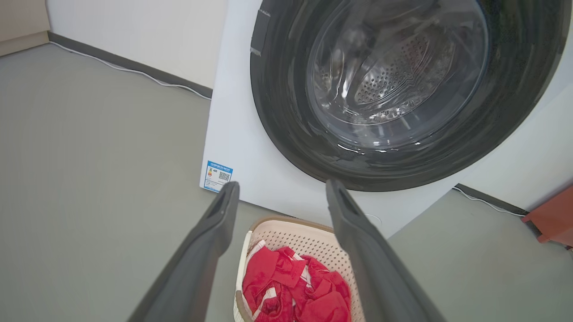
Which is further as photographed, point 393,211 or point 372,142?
point 393,211

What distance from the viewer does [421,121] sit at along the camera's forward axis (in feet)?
1.607

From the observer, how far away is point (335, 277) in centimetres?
57.0

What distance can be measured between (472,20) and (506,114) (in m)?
0.186

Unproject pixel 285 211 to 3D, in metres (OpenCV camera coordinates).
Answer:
(-0.002, 0.135, 0.699)

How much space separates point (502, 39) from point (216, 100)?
1.810 feet

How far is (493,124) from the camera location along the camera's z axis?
413 millimetres

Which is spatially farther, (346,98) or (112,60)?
(112,60)

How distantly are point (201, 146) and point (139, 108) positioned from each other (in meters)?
0.330

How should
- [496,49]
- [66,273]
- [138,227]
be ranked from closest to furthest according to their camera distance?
[496,49] → [66,273] → [138,227]

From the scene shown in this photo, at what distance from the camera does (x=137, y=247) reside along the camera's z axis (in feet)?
1.703

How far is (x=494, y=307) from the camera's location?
2.645ft

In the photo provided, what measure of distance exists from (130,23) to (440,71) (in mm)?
1322

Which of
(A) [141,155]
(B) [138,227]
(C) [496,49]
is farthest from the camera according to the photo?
(A) [141,155]

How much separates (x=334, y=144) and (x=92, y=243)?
610mm

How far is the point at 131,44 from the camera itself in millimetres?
1085

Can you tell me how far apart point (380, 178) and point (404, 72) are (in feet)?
0.785

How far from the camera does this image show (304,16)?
0.371 m

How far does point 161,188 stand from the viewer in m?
0.670

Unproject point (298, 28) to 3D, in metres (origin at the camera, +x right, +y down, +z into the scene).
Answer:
(0.022, -0.249, 0.384)

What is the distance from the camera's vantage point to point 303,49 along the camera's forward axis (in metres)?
0.415

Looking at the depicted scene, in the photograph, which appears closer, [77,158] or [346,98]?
[346,98]

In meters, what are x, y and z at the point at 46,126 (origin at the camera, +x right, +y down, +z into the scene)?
(-0.774, -0.137, 0.667)
